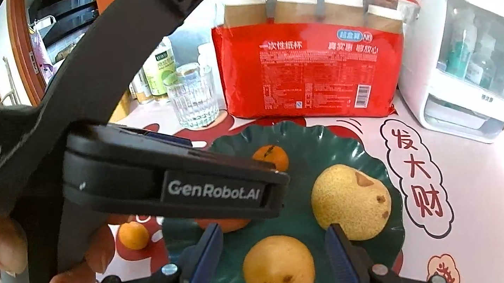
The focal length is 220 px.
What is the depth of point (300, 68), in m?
0.264
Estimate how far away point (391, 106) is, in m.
0.321
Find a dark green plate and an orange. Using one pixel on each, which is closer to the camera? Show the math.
Dark green plate: pixel (312, 149), depth ≈ 25.7 cm
Orange: pixel (272, 153), depth ≈ 22.3 cm
Compare the depths: 22.3 < 25.7
Closer to the camera: orange
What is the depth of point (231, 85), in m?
0.294
